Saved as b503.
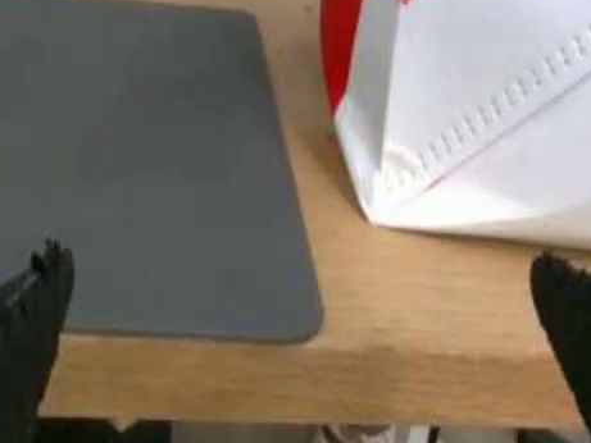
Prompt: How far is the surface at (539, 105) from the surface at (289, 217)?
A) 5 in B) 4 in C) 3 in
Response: B) 4 in

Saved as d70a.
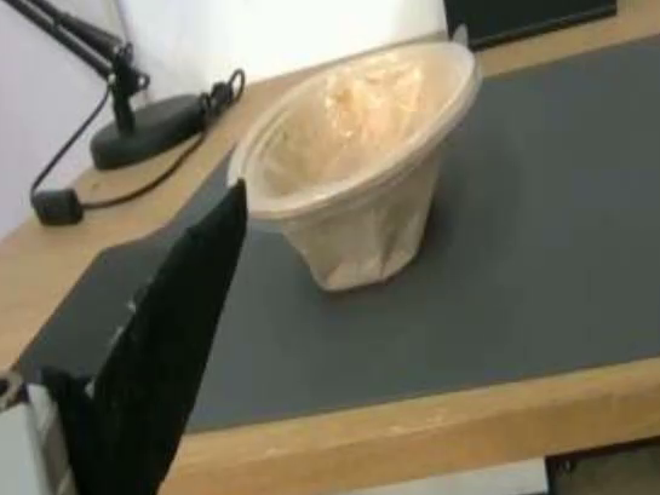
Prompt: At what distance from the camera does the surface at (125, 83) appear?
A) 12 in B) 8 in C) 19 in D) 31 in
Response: D) 31 in

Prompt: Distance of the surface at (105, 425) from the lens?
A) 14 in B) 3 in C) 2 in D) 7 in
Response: B) 3 in

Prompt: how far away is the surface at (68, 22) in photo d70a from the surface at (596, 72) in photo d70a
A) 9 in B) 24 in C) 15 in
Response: B) 24 in

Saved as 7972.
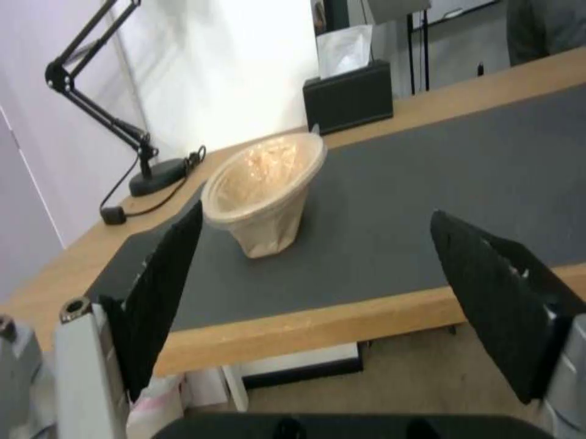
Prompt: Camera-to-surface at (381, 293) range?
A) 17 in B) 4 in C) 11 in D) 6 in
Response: C) 11 in

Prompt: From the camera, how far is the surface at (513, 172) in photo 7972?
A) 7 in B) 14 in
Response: B) 14 in

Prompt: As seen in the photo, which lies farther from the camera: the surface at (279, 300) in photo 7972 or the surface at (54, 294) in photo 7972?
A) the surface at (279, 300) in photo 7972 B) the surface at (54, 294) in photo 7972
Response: B) the surface at (54, 294) in photo 7972

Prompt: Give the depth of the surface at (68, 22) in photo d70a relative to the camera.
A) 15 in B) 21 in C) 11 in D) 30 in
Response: D) 30 in

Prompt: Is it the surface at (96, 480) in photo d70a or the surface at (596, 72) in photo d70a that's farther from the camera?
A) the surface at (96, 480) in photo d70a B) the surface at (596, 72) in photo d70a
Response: B) the surface at (596, 72) in photo d70a

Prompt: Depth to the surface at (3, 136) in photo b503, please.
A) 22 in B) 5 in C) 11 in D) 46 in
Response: C) 11 in

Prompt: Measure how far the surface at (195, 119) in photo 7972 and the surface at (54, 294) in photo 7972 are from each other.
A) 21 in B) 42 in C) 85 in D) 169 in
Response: A) 21 in

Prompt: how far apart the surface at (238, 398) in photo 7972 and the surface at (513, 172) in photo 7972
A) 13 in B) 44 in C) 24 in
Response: B) 44 in

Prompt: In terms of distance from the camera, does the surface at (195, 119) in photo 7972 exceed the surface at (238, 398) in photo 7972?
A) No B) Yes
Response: A) No

